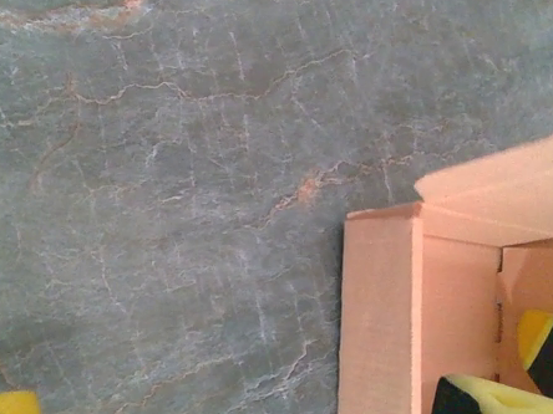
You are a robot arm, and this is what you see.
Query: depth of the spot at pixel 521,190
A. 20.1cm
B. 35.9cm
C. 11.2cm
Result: A
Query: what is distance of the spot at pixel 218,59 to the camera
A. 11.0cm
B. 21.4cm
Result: B
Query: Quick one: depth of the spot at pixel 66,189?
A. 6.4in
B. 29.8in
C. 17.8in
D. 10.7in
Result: A
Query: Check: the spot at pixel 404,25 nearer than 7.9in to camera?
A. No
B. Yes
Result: A
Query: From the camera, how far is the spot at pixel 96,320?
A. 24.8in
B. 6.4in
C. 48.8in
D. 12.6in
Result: B
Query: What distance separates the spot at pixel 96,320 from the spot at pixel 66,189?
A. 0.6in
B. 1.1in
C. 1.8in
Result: C
